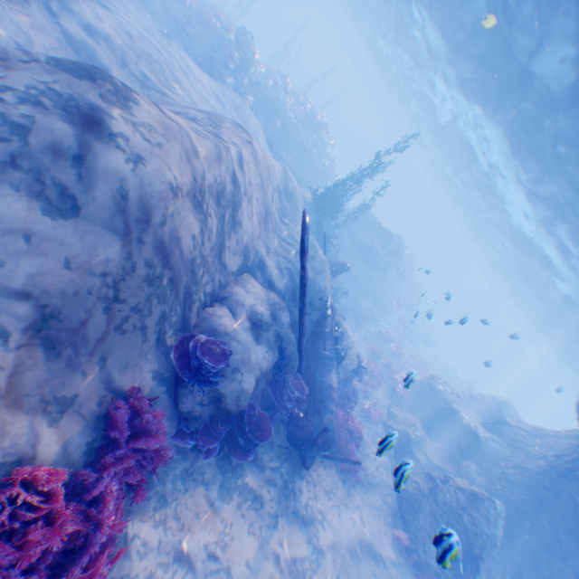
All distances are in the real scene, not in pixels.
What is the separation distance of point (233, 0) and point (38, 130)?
88259 millimetres

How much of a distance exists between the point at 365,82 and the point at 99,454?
68180 millimetres

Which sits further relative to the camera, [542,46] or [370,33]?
[370,33]

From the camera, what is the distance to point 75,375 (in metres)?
4.11

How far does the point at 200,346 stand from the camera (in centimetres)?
614

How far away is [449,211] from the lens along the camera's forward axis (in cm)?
5009

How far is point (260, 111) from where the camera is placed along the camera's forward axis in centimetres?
2370

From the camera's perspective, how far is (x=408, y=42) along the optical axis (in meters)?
22.6

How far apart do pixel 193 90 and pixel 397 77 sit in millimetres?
27890

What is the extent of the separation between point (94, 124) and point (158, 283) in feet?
7.93

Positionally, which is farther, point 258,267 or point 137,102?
point 258,267

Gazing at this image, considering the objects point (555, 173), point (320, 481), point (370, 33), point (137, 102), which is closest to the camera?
point (137, 102)

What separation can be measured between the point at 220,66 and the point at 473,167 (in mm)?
21961

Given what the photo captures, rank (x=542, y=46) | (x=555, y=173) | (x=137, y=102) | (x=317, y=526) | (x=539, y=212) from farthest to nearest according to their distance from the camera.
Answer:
(x=539, y=212), (x=555, y=173), (x=542, y=46), (x=317, y=526), (x=137, y=102)

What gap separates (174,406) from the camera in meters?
6.30

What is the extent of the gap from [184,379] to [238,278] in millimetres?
3422

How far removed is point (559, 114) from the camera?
465 inches

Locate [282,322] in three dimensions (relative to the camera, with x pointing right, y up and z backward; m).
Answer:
(-0.23, -1.13, -9.88)

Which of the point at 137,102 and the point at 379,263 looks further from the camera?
the point at 379,263

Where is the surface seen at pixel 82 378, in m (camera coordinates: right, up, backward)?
(-3.01, -1.30, -4.21)

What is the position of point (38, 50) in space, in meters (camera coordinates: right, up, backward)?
(-6.33, 6.03, -7.30)

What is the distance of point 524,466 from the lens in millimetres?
12773

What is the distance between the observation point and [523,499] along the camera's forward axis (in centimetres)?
1166
